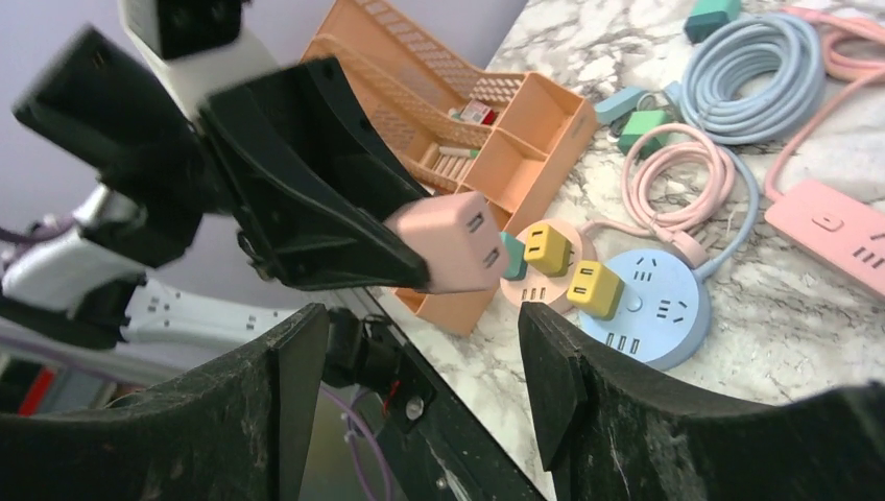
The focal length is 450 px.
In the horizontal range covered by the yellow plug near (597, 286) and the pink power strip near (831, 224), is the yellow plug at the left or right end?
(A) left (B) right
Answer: (A) left
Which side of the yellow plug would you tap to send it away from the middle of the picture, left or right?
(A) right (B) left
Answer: (B) left
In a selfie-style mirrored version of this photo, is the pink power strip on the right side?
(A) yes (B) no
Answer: (B) no
